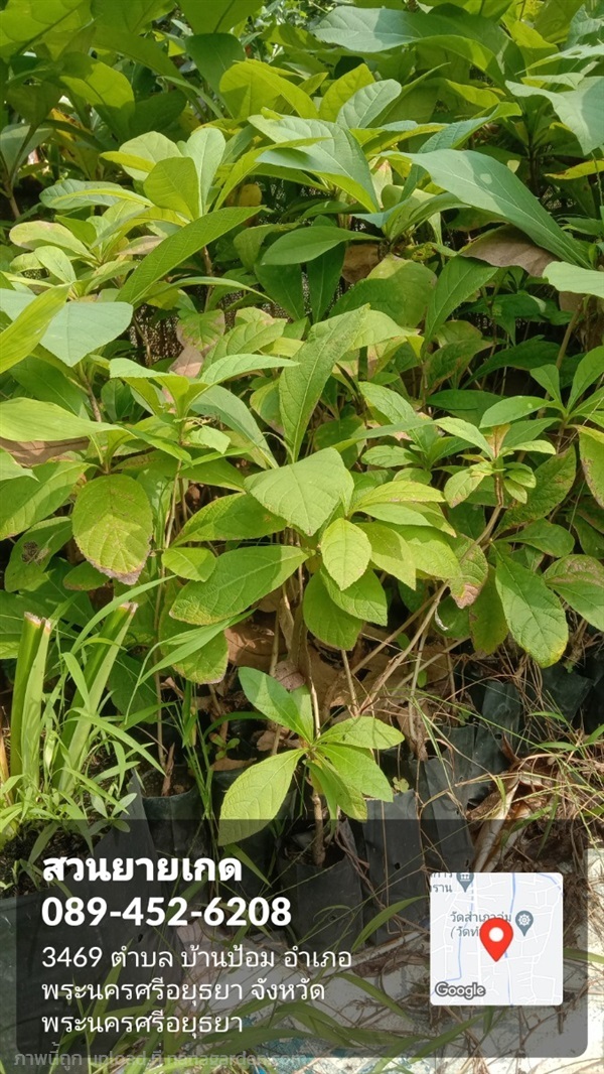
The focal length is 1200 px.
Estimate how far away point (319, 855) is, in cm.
133.2
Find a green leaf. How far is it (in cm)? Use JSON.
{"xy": [499, 196], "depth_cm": 128.8}
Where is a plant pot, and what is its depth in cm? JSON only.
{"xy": [392, 862], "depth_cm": 135.6}
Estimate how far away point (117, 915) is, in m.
1.216
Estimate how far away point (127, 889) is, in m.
1.227
